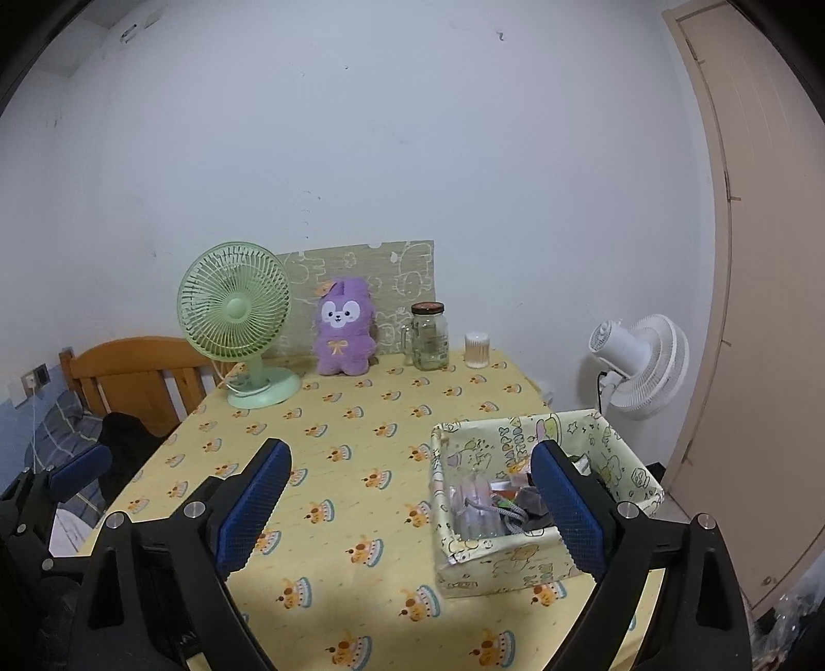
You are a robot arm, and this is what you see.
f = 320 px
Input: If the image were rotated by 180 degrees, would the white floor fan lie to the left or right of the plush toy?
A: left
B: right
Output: A: left
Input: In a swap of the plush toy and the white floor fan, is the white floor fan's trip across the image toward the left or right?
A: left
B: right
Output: A: left
